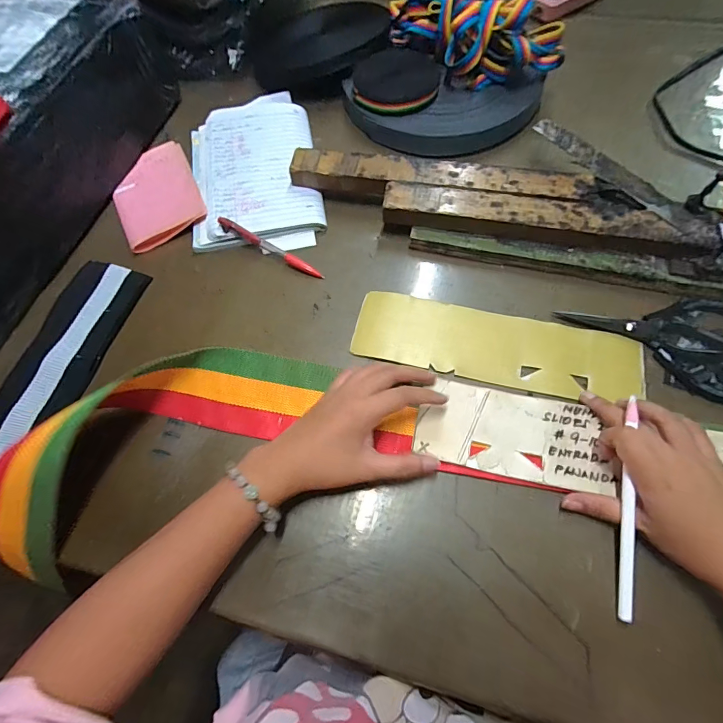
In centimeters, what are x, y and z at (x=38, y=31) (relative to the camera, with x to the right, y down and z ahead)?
(-34.4, -35.1, 43.0)

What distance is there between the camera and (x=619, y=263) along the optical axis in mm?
410

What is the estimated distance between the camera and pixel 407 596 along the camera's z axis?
31.9cm

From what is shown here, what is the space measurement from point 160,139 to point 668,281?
0.632 meters

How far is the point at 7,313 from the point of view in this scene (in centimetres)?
42.3

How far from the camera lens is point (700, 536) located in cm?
28.2

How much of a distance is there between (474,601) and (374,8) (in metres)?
0.753

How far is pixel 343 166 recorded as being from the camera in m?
0.453

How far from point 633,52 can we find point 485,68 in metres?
0.299

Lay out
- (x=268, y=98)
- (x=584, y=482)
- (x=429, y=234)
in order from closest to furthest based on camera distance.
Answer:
(x=584, y=482), (x=429, y=234), (x=268, y=98)

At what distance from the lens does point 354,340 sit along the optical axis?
0.406 meters

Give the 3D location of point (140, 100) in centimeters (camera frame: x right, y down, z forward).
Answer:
(-27.1, -32.0, 49.6)

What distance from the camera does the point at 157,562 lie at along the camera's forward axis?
27.6cm

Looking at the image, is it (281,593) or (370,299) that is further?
(370,299)

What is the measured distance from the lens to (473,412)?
0.368 meters

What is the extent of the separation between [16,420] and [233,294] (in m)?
0.235

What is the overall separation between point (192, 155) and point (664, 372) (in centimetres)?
58.7

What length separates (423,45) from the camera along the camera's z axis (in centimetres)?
53.4

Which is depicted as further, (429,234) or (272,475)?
(429,234)

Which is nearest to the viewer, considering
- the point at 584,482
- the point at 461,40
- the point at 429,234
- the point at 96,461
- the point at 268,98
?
the point at 584,482

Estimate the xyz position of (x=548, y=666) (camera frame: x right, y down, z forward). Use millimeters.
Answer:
(135, 221, 292)

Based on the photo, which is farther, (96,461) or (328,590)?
(96,461)

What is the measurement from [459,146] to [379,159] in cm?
11.4
